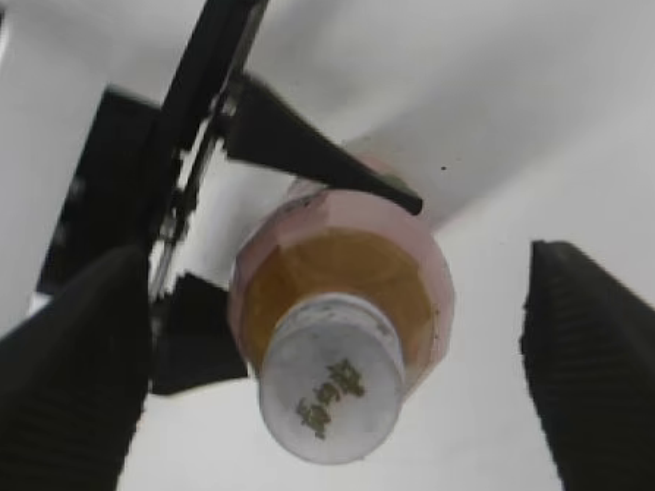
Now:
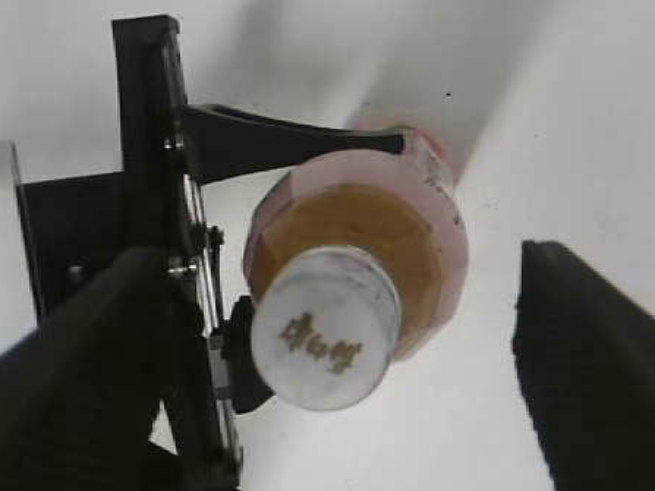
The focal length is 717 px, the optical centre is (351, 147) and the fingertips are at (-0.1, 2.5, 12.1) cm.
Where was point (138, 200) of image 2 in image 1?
[161, 145]
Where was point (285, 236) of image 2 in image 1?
[307, 263]
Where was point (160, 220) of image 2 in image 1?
[170, 173]
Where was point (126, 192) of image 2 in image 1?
[156, 133]
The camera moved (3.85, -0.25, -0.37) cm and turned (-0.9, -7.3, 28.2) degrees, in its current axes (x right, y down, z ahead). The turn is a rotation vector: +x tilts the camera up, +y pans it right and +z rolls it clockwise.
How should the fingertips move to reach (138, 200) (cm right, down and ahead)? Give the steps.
Same point in image 1: (161, 145)
Lens distortion: small
Corrected for the turn = (161, 145) rotated by (0.9, 7.3, -28.2) degrees = (271, 200)
Disparity in x = 271 - 138 = 133 px
Pixels from centre = 271 - 351 = -80 px
Depth = (focal length * move right - pixels from centre * move ahead) / disparity = (717 * 3.85 - (-80) * (-0.37)) / 133 = (2760.45 - 29.6) / 133 = 2730.85 / 133 = 20.5 cm
Right of the camera = (x - centre x) * depth / focal length = (138 - 351) * 20.5 / 717 = -6.1 cm
Down from the camera = (y - centre y) * depth / focal length = (200 - 147) * 20.5 / 717 = 1.5 cm
From the fingertips = (right, down, depth) - fingertips = (-6.1, 1.5, 20.5) - (-0.1, 2.5, 12.1) = (-6.0, -1.0, 8.4) cm
Would closing now pinch that exact spot? no
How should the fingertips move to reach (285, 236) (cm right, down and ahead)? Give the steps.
Same point in image 1: (307, 263)
Lens distortion: small
Corrected for the turn = (307, 263) rotated by (0.9, 7.3, -28.2) degrees = (452, 237)
Disparity in x = 452 - 285 = 167 px
Pixels from centre = 452 - 351 = 101 px
Depth = (focal length * move right - pixels from centre * move ahead) / disparity = (717 * 3.85 - 101 * (-0.37)) / 167 = (2760.45 - (-37.37)) / 167 = 2797.82 / 167 = 16.8 cm
Right of the camera = (x - centre x) * depth / focal length = (285 - 351) * 16.8 / 717 = -1.5 cm
Down from the camera = (y - centre y) * depth / focal length = (236 - 147) * 16.8 / 717 = 2.1 cm
From the fingertips = (right, down, depth) - fingertips = (-1.5, 2.1, 16.8) - (-0.1, 2.5, 12.1) = (-1.4, -0.4, 4.7) cm
Would closing now pinch that exact spot? no
